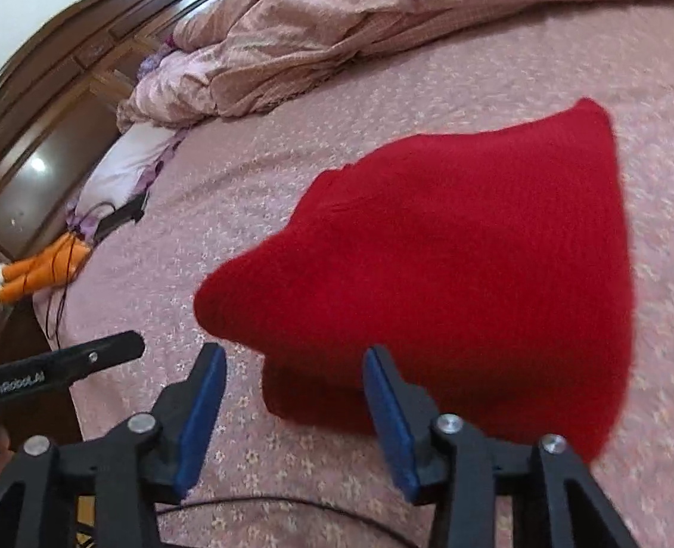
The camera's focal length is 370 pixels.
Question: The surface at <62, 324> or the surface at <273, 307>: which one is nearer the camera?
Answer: surface at <273, 307>

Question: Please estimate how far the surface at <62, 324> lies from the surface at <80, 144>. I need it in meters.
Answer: 0.746

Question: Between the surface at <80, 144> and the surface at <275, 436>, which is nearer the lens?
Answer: surface at <275, 436>

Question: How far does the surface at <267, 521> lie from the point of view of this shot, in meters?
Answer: 0.204

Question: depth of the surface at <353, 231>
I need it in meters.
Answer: 0.181

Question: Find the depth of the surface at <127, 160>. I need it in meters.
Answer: 0.798

